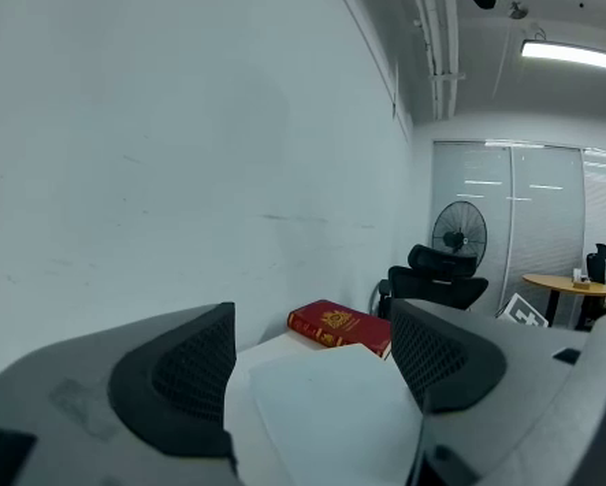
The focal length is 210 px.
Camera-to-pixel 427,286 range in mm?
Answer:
915 mm.
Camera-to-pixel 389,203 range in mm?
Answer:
1516 mm.
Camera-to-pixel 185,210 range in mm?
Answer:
342 mm.
